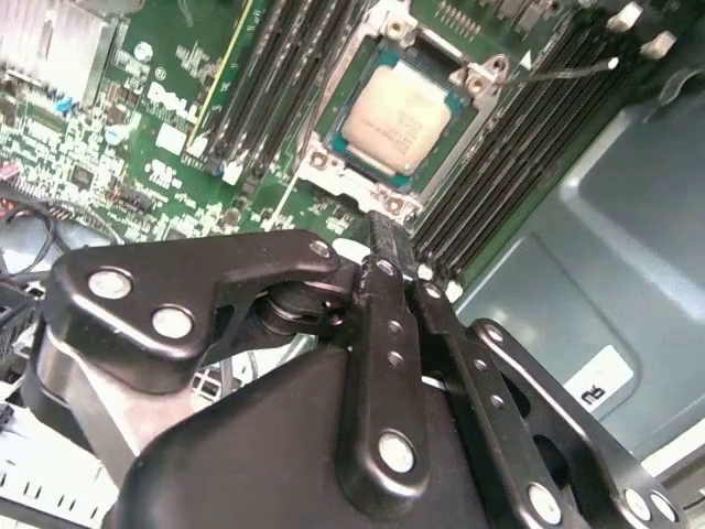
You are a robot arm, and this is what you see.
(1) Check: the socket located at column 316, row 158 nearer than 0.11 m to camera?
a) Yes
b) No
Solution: b) No
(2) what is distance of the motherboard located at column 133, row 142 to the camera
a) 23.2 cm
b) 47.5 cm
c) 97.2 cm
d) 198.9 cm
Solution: a) 23.2 cm
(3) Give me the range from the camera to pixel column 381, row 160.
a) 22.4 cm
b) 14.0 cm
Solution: a) 22.4 cm
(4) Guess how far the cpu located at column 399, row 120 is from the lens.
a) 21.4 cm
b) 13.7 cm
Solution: a) 21.4 cm
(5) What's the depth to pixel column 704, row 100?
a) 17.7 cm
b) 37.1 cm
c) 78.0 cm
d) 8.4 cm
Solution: a) 17.7 cm
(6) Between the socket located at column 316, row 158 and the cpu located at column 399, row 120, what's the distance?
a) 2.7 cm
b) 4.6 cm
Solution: b) 4.6 cm
